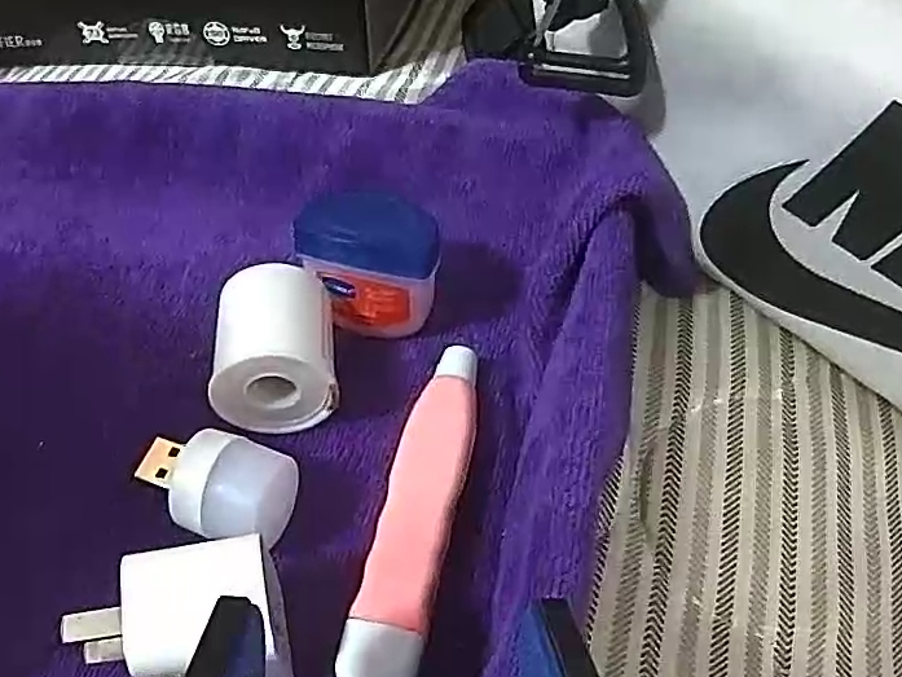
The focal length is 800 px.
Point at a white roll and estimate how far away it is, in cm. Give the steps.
Pixel: (273, 347)
Edge pixels: (212, 349), (334, 349)
Apparent size = 334 - 212 = 122 px
Real size: about 2.8 cm
Depth = focal length * real size / apparent size = 800 * 2.8 / 122 = 18.4 cm
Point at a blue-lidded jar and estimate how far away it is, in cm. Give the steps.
Pixel: (370, 269)
Edge pixels: (366, 190), (366, 335)
Apparent size = 335 - 190 = 145 px
Real size: about 3.7 cm
Depth = focal length * real size / apparent size = 800 * 3.7 / 145 = 20.4 cm
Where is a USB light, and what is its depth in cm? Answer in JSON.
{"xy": [234, 483], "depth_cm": 16.2}
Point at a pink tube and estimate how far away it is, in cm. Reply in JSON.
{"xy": [416, 535], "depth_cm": 16.3}
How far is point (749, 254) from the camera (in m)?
0.191
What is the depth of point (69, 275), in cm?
23.3
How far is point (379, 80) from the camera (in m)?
0.300
